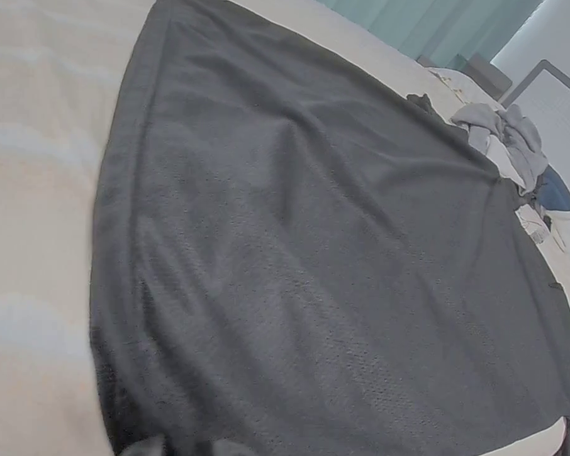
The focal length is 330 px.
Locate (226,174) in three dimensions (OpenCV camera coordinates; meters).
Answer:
(-0.026, -0.025, 0.149)

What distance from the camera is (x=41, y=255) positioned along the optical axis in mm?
85

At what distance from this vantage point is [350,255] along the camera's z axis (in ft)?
0.613

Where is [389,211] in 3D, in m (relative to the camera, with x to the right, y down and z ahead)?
(0.071, -0.012, 0.228)

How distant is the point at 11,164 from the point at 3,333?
6.7 cm

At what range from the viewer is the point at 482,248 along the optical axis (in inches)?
12.53

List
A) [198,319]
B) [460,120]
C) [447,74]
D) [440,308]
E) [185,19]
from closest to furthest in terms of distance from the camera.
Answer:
[198,319]
[440,308]
[185,19]
[460,120]
[447,74]

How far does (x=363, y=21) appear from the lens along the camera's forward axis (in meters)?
1.585

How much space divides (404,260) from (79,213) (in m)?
0.194

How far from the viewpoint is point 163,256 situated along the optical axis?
10.9cm

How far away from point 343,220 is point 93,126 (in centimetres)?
13.9

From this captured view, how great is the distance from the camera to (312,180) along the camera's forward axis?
19.5cm

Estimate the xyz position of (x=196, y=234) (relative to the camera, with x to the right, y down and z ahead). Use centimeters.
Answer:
(-3.3, 0.2, 12.3)

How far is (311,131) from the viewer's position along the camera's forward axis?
0.728 ft

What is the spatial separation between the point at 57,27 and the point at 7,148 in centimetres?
13.8

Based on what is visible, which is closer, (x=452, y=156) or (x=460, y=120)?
(x=452, y=156)

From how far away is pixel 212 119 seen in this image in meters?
0.175

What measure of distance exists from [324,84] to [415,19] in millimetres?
1724

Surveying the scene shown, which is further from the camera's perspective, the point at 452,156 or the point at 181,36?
the point at 452,156

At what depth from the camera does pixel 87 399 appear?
0.079 m

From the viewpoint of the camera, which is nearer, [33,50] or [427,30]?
[33,50]

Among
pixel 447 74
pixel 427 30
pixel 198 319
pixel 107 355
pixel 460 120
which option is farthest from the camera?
pixel 427 30

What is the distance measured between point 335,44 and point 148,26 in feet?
1.379
